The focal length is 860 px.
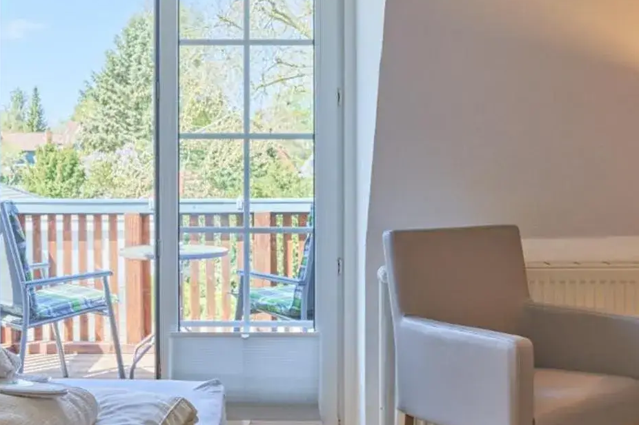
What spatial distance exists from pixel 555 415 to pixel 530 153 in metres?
0.92

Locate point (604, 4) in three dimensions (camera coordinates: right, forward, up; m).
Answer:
(0.79, 2.40, 0.58)

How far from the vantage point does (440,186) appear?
9.36 feet

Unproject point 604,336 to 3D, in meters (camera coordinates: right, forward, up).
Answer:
(0.79, 2.47, -0.34)

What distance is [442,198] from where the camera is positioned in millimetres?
2889

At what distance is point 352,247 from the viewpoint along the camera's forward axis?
3152 mm

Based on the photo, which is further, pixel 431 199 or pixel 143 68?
pixel 143 68

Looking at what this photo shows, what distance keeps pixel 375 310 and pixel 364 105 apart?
2.33 feet

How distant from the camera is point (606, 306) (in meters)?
2.92

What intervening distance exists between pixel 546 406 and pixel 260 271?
131 centimetres

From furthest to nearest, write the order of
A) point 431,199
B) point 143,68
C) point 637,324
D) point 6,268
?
point 143,68 → point 6,268 → point 431,199 → point 637,324

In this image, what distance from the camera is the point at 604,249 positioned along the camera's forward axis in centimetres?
303

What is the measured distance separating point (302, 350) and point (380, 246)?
59 centimetres

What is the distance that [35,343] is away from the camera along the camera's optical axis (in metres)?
4.85

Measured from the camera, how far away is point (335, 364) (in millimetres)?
3251

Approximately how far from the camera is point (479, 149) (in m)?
2.76

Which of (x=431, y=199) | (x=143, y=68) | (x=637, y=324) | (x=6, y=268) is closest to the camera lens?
(x=637, y=324)

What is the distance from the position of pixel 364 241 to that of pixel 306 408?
76cm

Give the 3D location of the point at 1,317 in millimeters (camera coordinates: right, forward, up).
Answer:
(-1324, 3507, -438)

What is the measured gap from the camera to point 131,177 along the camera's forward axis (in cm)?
574

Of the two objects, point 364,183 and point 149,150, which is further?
point 149,150

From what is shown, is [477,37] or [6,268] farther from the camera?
[6,268]

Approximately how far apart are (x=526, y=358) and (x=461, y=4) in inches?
38.3
